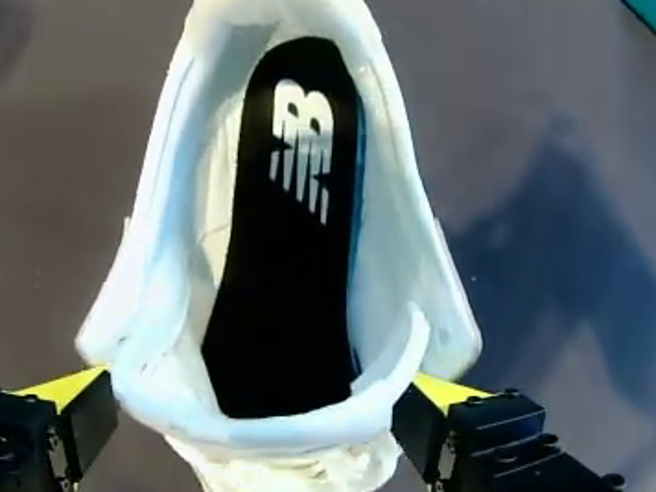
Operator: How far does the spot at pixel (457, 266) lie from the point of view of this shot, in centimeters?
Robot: It's roughly 22.3 cm from the lens.
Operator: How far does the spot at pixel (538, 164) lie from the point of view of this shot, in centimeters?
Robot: It's roughly 22.4 cm from the lens.
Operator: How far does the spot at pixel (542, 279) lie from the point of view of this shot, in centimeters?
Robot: It's roughly 23.4 cm from the lens.
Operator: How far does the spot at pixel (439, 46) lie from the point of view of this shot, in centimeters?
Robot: It's roughly 20.5 cm from the lens.
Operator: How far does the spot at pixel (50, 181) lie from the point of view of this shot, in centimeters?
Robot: It's roughly 18.2 cm from the lens.
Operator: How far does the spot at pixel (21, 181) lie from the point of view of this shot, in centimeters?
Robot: It's roughly 17.8 cm from the lens.
